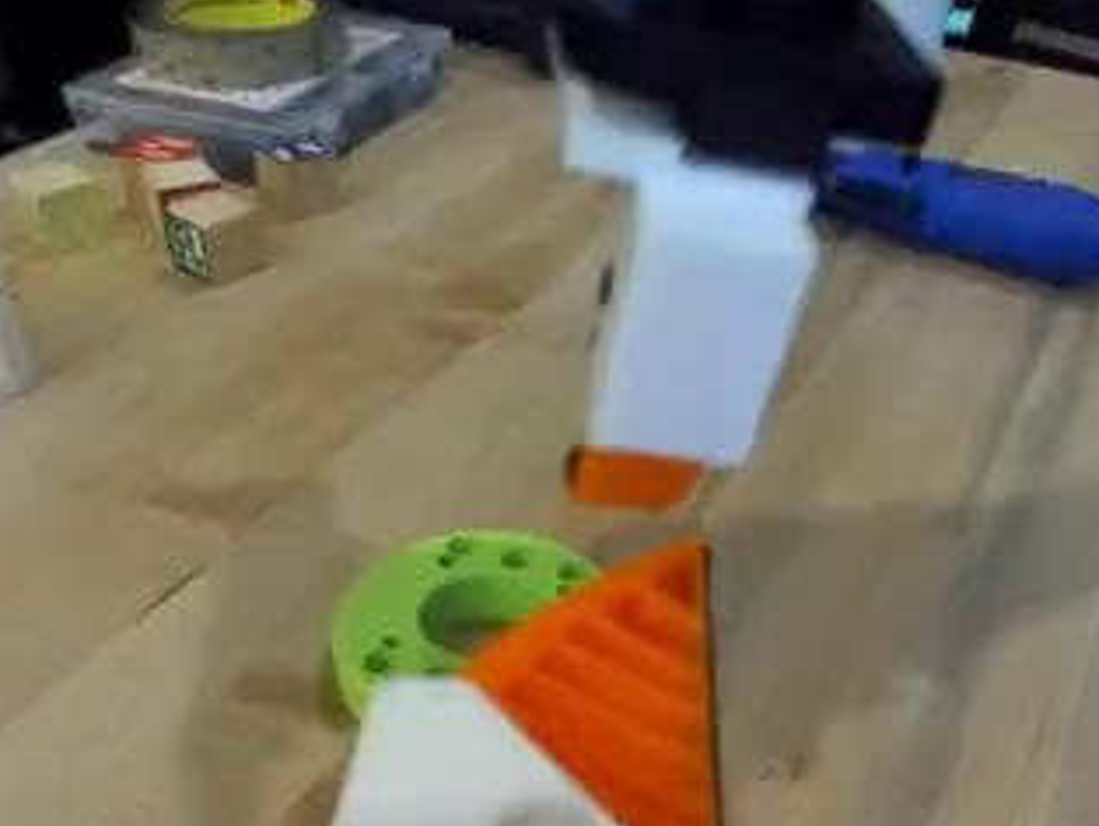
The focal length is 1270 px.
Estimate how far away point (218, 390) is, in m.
0.51
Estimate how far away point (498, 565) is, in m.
0.41
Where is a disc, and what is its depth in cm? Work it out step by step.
Pixel: (456, 614)
Edges: (329, 659), (561, 543)
Size in pixels = √((561 − 329)² + (659 − 543)²) = 259 px
True size ≈ 8.3 cm
Depth = focal length × true size / size in pixels = 1270 × 8.3 / 259 = 40.7 cm
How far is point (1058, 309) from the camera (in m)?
0.62
